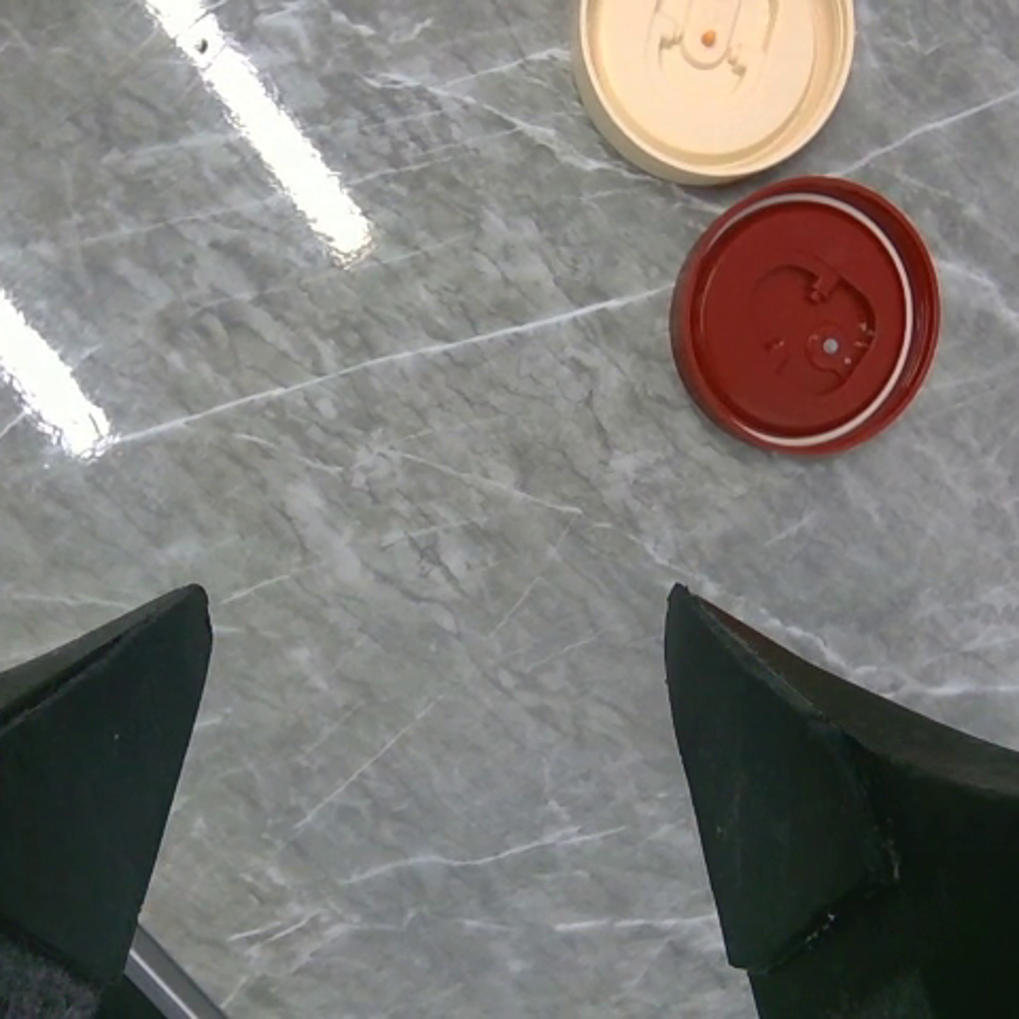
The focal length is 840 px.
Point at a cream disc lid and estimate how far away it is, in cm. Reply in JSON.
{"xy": [707, 90], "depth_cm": 35.1}
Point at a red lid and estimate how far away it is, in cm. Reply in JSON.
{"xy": [807, 302], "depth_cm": 36.7}
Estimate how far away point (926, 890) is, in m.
0.064
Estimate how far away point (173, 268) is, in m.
0.337
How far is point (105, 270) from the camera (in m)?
0.334
